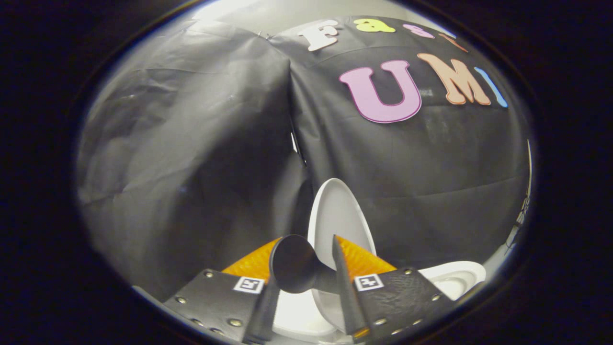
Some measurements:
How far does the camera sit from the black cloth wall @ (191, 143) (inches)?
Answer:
10.8 in, roughly.
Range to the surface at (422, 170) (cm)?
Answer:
Approximately 49.6 cm.
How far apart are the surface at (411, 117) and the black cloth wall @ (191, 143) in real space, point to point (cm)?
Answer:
Straight line: 71.9 cm.
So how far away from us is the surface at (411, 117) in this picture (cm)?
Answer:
Its depth is about 47.6 cm.
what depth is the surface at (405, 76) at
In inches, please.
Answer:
Approximately 16.6 in.
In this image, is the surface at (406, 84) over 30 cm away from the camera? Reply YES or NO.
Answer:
YES
